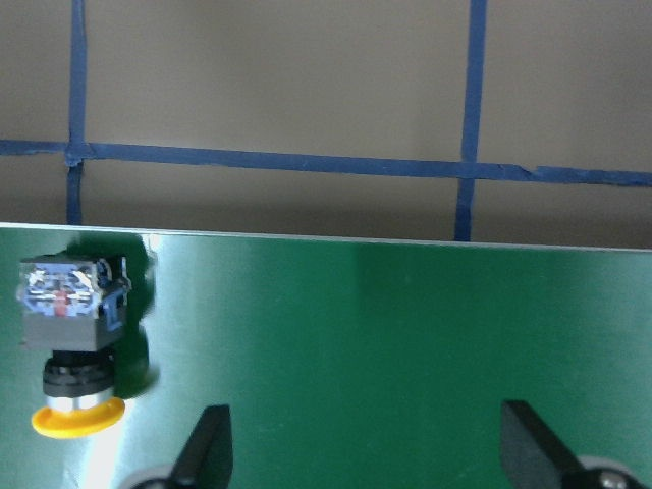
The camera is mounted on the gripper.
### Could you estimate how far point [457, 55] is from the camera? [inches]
~11.1 inches.

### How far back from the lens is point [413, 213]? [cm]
~28.8 centimeters.

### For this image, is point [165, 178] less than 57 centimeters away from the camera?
Yes.

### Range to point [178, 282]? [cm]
~22.6 centimeters.

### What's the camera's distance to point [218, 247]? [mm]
~224 millimeters.

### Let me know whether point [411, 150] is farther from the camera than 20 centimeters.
Yes.

